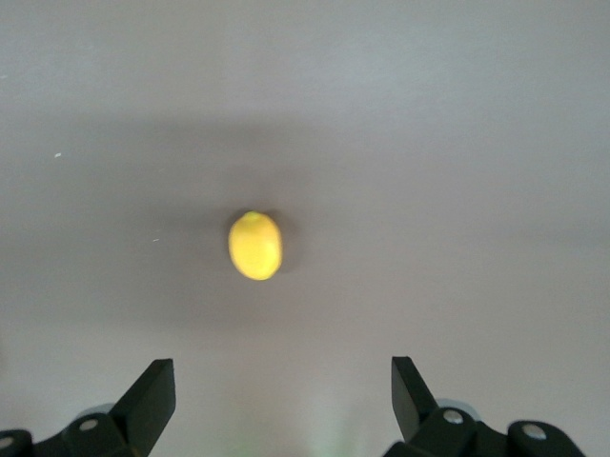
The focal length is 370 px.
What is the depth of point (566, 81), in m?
0.425
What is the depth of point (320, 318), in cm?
53.8
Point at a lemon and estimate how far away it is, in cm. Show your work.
Position in the image: (254, 237)
Edge pixels: (255, 211), (255, 279)
Span in pixels = 279 - 211 = 68 px
True span ≈ 8.6 cm
Distance = focal length * true span / span in pixels = 370 * 8.6 / 68 = 46.8 cm
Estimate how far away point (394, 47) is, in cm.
41.8
